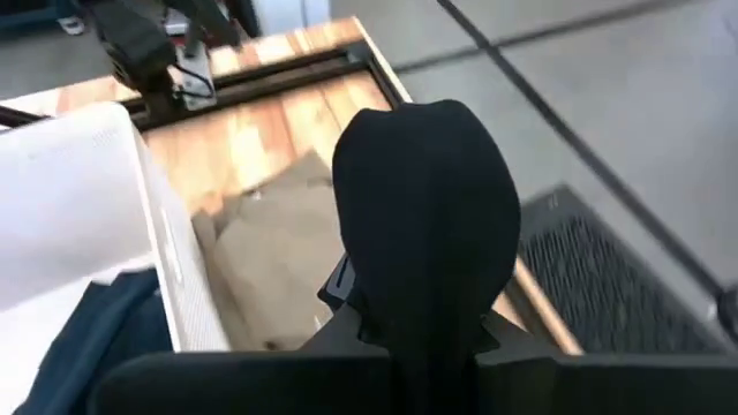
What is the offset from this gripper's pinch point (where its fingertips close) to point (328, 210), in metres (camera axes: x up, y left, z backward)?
(0.018, 0.064, -0.365)

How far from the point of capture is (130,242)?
47.4 centimetres

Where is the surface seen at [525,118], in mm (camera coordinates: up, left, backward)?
(413, -698, -1678)

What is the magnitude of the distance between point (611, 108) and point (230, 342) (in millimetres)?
1920

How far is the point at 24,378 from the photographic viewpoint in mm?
421

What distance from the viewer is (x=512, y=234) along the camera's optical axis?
0.076 metres

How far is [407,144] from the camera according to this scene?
0.248 ft

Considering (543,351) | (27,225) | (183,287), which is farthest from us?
(27,225)

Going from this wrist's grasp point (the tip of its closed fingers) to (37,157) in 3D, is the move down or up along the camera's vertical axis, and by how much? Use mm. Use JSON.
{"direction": "up", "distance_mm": 68}

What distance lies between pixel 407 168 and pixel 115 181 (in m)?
0.436

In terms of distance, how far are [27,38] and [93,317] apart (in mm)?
2536

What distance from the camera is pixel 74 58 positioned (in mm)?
1956

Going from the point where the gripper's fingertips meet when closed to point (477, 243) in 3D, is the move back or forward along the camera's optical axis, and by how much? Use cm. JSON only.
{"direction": "back", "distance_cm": 3.6}

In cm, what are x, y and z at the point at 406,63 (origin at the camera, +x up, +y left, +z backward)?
(73.9, -18.4, -189.2)

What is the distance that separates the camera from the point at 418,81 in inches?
71.58

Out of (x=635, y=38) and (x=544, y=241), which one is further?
(x=635, y=38)

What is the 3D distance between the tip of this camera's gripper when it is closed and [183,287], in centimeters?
25.7

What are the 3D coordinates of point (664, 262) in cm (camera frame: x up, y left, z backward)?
(-18.4, -103.5, -130.1)

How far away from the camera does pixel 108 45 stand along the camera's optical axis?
0.516 meters

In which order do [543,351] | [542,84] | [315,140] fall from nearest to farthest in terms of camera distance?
1. [543,351]
2. [315,140]
3. [542,84]

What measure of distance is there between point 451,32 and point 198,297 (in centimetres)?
208.7

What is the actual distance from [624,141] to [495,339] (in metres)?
1.908

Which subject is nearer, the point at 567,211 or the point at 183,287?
the point at 183,287

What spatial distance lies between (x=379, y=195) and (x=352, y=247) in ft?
0.040

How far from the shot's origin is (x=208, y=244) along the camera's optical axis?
0.430m

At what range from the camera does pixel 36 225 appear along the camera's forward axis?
399mm

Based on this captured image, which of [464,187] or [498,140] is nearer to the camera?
[464,187]
